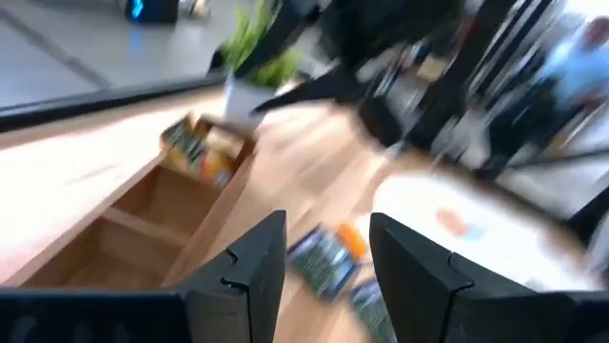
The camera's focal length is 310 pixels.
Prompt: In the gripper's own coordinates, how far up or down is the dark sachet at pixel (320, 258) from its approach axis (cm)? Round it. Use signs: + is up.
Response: -14

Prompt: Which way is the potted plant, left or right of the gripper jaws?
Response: left

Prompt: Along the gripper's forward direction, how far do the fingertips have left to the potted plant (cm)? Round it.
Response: 35

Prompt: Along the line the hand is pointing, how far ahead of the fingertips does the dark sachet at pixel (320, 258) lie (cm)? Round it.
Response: 18

